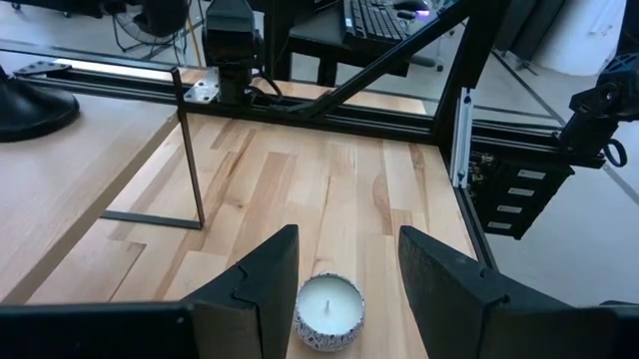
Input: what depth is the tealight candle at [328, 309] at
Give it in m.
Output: about 0.269 metres
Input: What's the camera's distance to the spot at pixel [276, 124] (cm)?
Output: about 55.3 centimetres
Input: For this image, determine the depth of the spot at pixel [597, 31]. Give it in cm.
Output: about 291.1 centimetres
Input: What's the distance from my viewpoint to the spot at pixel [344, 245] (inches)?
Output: about 14.4 inches
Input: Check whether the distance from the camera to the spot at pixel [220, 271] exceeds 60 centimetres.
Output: no
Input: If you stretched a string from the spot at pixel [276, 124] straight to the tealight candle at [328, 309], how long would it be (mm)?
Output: about 361 millimetres
